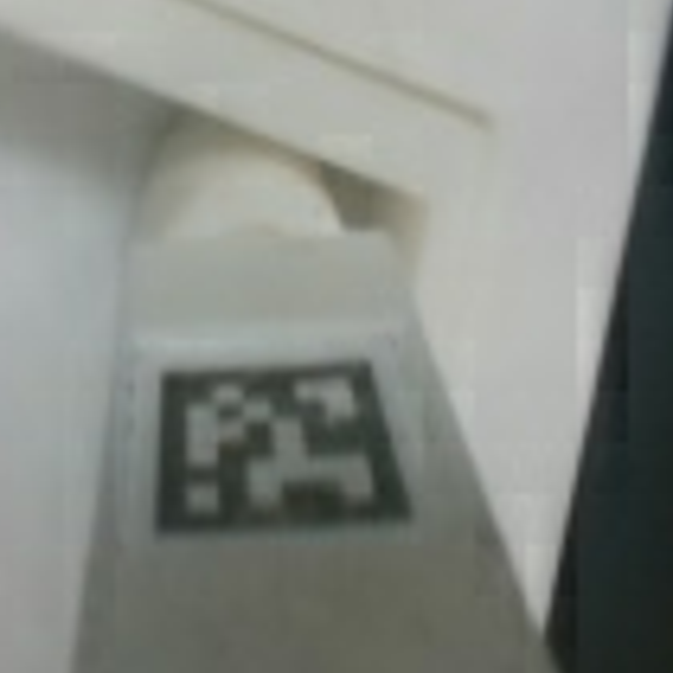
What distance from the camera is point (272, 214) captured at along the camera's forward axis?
12.9 cm

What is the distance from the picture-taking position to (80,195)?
149 mm

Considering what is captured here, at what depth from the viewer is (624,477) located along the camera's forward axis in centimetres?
17.9

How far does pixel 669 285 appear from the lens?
6.82 inches

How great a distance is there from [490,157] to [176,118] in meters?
0.05

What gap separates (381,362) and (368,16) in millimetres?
40

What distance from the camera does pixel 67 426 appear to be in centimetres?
15.5

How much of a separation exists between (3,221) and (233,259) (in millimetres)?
51

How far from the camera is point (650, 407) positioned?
0.581 ft

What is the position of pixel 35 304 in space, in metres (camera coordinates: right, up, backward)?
(-0.046, 0.003, -0.151)

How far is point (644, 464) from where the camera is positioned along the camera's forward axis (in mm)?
179

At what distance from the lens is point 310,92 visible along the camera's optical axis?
0.13 metres

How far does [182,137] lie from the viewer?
142 mm

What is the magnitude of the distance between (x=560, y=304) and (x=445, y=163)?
2.0 cm

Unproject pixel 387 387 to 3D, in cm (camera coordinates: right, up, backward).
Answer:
(0.5, -0.3, -9.2)

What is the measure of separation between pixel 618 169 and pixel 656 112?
1.35 inches

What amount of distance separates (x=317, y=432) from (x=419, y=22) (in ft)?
0.16

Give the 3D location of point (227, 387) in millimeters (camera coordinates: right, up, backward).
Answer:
(-10, -3, -92)
